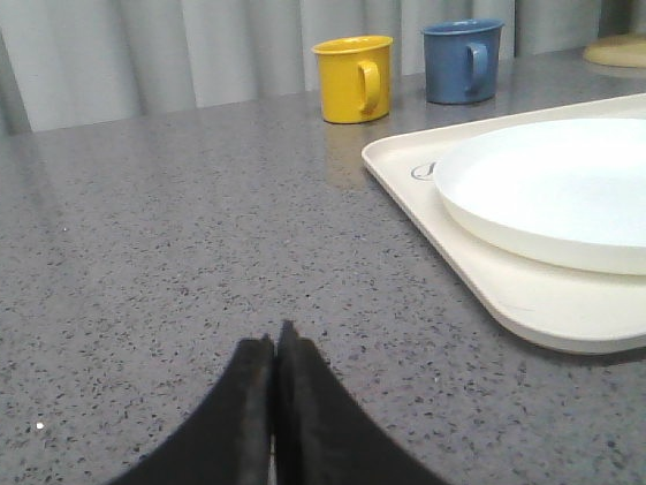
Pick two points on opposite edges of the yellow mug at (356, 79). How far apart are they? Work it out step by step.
Real size ≈ 6.4 cm
Edge pixels: (320, 79), (389, 79)
Size in pixels = 389 - 320 = 69 px
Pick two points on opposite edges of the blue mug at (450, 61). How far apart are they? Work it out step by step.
Real size ≈ 6.6 cm
Edge pixels: (425, 61), (498, 61)
Size in pixels = 498 - 425 = 73 px
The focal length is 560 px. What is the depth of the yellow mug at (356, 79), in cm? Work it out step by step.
Distance = focal length * real size / size in pixels = 560 * 6.4 / 69 = 51.9 cm
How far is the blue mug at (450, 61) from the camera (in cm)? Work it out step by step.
Distance = focal length * real size / size in pixels = 560 * 6.6 / 73 = 50.6 cm
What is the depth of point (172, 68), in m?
0.672
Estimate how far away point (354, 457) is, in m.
0.071
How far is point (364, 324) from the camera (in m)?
0.250
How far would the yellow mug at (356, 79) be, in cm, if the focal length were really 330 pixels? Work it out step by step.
Distance = focal length * real size / size in pixels = 330 * 6.4 / 69 = 30.6 cm
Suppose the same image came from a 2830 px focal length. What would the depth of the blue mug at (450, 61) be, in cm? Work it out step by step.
Distance = focal length * real size / size in pixels = 2830 * 6.6 / 73 = 255.9 cm
